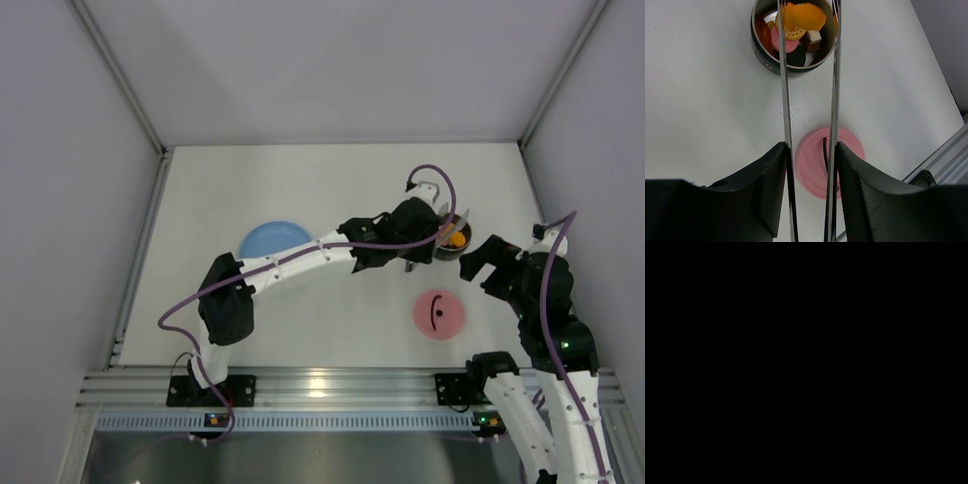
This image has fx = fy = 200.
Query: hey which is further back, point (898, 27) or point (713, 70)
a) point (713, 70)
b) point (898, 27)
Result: b
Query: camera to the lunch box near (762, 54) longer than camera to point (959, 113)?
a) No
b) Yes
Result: a
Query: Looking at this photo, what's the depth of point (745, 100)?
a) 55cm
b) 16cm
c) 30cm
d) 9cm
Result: c
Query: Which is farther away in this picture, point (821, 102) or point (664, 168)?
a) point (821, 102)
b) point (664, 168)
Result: a
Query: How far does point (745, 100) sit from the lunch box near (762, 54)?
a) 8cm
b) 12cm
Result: a
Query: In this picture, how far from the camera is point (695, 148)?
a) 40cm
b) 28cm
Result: b
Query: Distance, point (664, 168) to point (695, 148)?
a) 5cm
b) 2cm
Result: a
